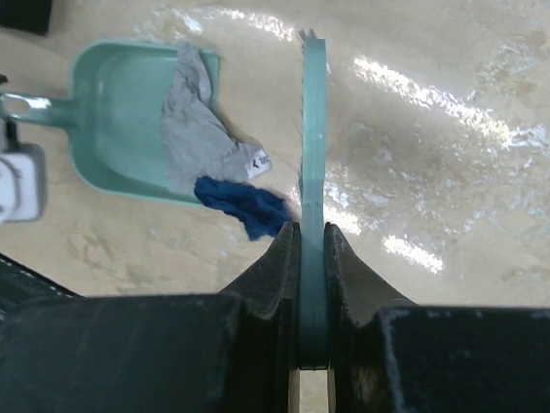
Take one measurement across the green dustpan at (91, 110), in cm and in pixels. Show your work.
True size ≈ 12.9 cm
Edge pixels: (83, 50), (103, 189)
Apparent size = √((103 - 83)² + (189 - 50)²) = 140 px
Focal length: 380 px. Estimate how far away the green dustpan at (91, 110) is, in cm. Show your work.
Distance = focal length · true size / apparent size = 380 · 12.9 / 140 = 35.0 cm
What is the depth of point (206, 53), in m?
0.34
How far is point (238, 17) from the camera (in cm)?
33.2
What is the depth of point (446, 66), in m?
0.31
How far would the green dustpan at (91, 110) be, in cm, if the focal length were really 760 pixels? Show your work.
Distance = focal length · true size / apparent size = 760 · 12.9 / 140 = 70.0 cm
